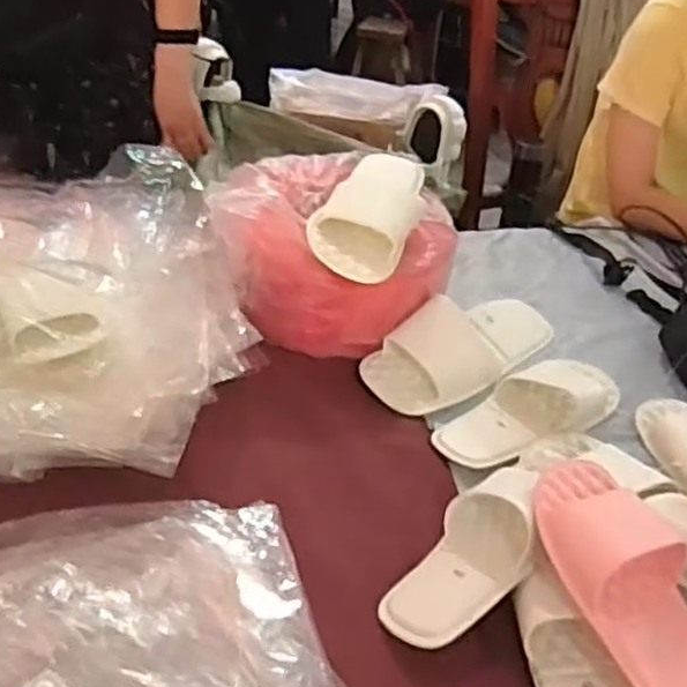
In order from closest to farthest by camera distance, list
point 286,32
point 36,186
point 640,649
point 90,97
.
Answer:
point 640,649
point 36,186
point 90,97
point 286,32

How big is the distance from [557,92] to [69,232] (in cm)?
97.0

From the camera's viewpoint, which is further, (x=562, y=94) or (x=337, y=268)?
(x=562, y=94)

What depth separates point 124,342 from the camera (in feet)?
2.503

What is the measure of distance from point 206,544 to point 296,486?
11.2 centimetres

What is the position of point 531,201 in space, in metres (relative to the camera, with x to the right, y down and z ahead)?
(0.361, -0.273, 1.508)

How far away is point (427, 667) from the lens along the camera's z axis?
2.041ft

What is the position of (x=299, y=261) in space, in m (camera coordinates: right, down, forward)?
(-0.046, -0.086, 0.829)

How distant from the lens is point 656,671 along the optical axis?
1.904ft

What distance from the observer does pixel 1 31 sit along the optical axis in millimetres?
1191

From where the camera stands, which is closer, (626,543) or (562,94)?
(626,543)

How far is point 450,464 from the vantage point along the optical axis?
0.781 m

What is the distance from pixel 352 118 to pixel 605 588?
1.015 m

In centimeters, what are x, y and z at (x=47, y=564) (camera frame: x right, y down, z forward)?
(-24.4, 18.2, 65.8)

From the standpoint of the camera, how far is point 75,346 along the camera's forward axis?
2.484 ft

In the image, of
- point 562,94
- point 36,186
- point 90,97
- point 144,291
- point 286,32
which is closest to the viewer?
point 144,291

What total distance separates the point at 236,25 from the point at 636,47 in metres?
1.434

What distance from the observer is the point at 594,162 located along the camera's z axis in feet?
4.302

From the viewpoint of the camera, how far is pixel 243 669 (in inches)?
21.98

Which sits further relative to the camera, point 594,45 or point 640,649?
point 594,45

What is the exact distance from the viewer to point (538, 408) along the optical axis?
846 mm

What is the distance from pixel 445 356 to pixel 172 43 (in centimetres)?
69.6

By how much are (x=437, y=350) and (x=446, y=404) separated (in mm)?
63
